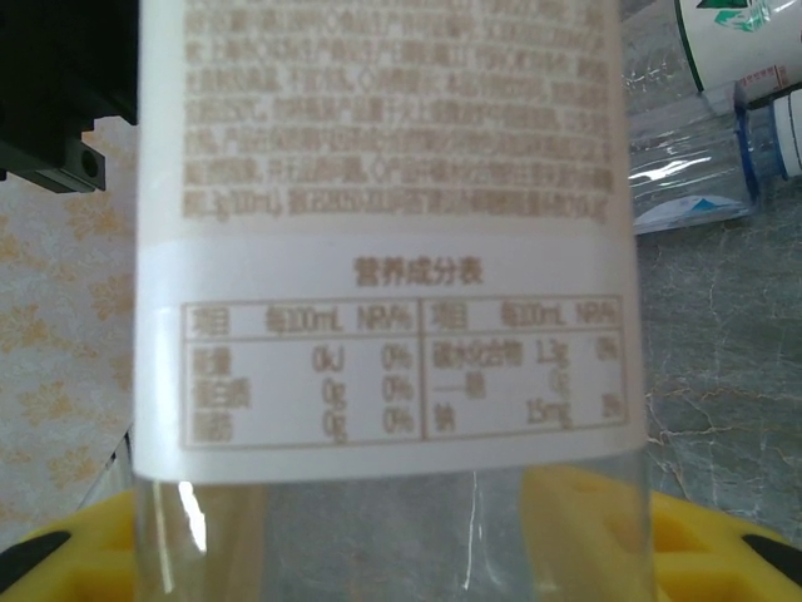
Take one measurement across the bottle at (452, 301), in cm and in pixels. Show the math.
Actual size ~ 6.1 cm
Endpoints: (137, 301), (637, 301)
Size in pixels = 637 - 137 = 500 px
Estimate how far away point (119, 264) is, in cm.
55.2
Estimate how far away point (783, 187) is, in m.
0.214
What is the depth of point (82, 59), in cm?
9.7
